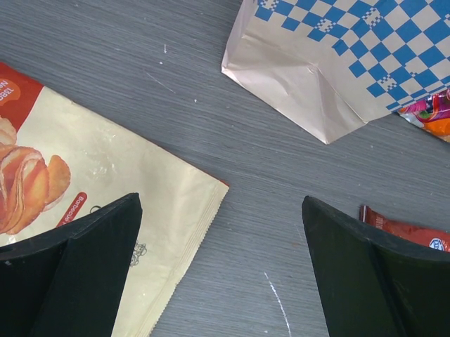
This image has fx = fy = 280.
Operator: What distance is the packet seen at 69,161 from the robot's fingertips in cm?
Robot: 17.0
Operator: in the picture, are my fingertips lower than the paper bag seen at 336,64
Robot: yes
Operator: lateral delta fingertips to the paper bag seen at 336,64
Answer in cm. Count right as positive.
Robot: 9.7
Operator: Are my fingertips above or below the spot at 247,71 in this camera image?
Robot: below
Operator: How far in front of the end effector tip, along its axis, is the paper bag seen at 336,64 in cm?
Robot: 13.5
